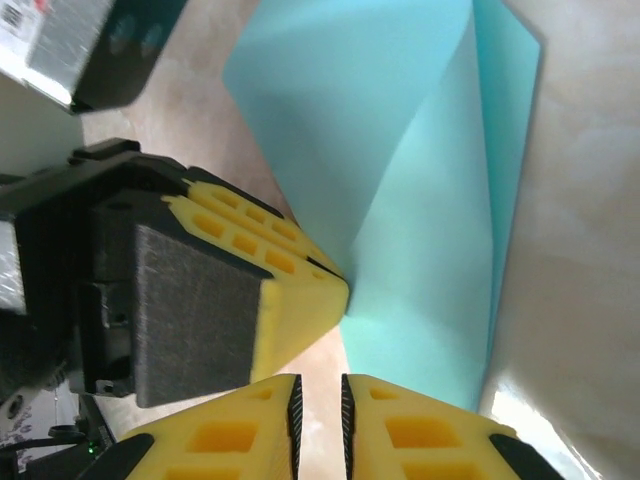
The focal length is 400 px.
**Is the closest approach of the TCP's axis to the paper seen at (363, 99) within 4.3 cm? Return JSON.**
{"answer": false}

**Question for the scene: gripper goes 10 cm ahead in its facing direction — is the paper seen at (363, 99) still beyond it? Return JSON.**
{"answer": false}

